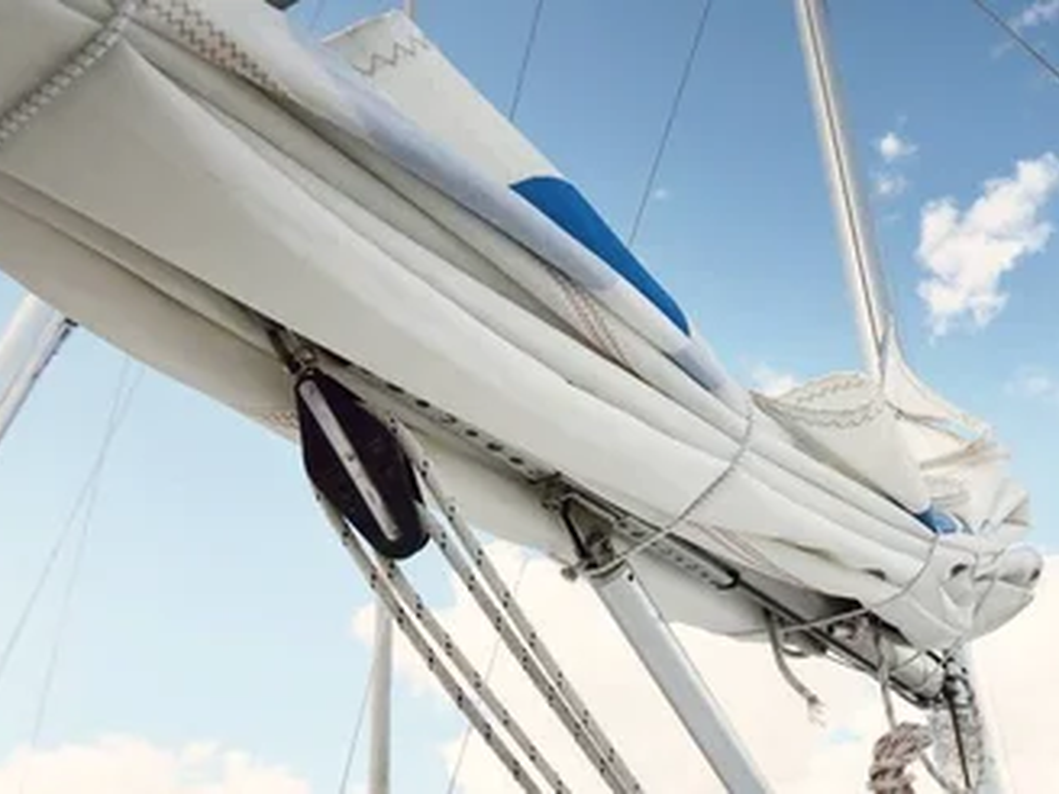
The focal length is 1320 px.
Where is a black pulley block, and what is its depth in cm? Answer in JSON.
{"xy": [372, 463], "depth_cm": 88.3}
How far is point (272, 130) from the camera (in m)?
0.746
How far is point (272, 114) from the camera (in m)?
0.747
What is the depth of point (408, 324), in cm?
78.2
